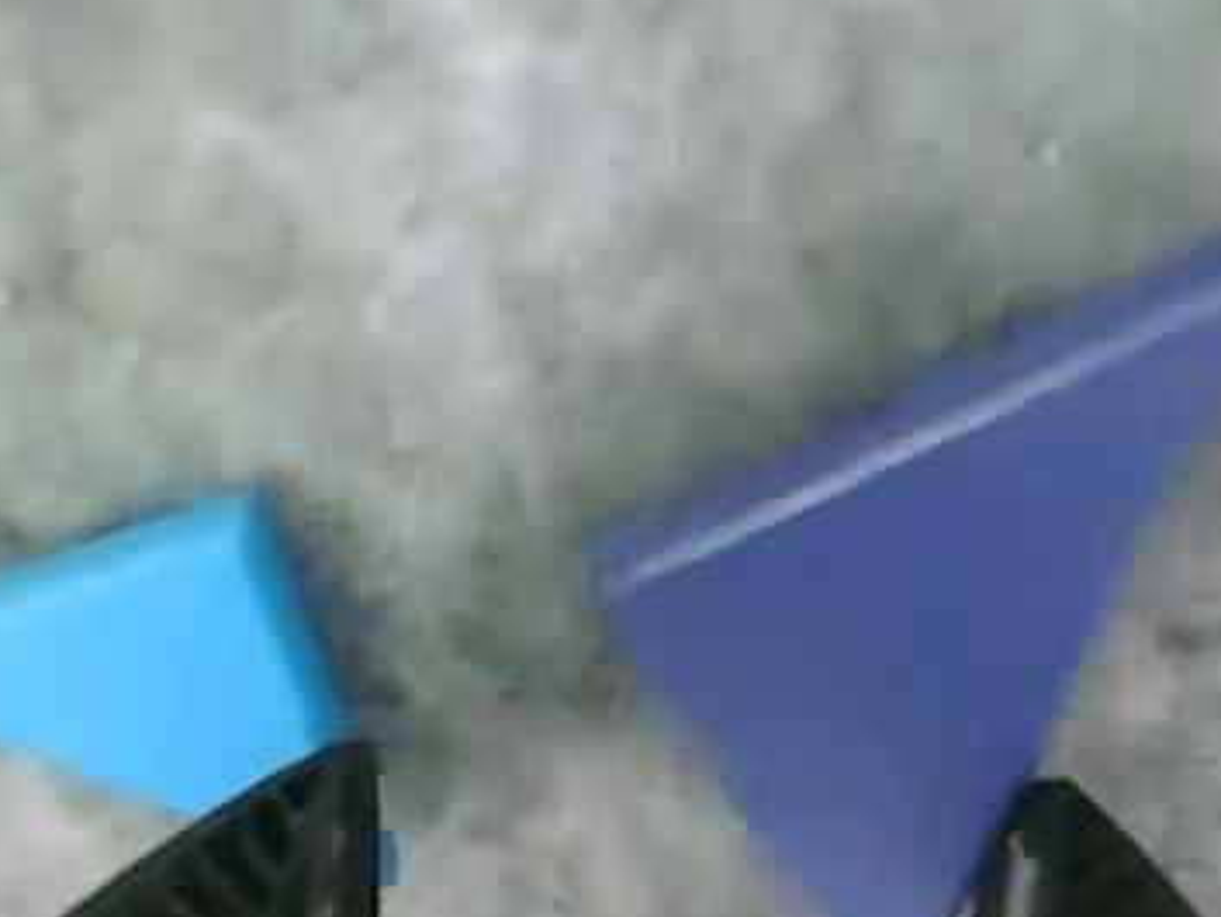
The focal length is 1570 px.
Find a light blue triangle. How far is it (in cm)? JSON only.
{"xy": [108, 652], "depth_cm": 12.1}
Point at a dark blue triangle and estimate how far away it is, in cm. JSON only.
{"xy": [939, 572], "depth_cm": 11.0}
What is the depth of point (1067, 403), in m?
0.102
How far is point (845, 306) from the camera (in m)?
0.111
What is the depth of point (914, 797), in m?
0.120
